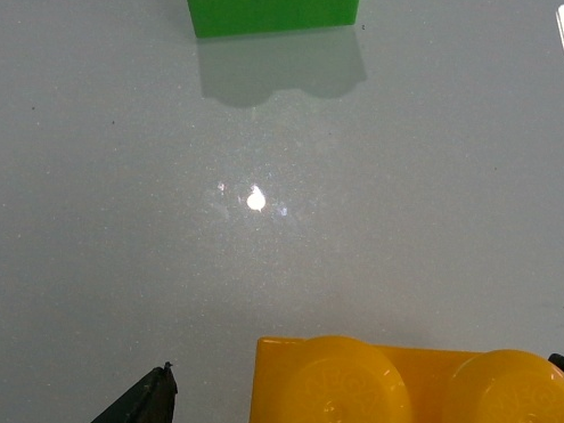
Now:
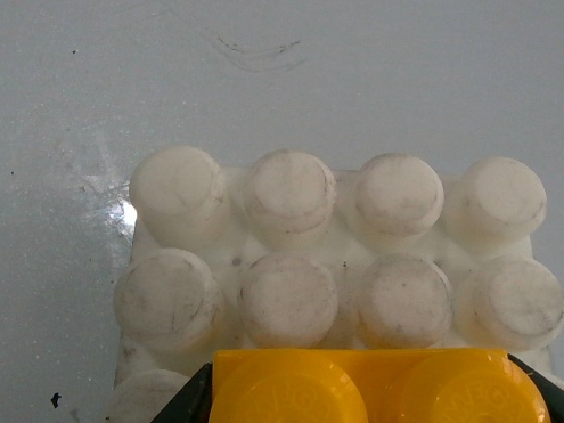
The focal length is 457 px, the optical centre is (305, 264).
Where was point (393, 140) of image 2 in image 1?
out of view
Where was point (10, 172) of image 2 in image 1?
out of view
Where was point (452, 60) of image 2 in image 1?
out of view
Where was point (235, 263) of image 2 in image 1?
out of view
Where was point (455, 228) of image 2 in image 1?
out of view
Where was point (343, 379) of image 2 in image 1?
moved
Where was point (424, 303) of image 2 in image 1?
out of view
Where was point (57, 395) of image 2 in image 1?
out of view
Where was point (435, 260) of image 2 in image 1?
out of view
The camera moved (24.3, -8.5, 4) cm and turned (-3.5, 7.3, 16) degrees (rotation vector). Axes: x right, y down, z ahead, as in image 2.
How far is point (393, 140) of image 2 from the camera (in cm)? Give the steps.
In image 1: out of view, so can't triangulate
Depth by eye ≈ 16.8 cm
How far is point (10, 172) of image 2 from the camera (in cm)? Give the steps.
In image 1: out of view, so can't triangulate
Depth by eye ≈ 15.6 cm
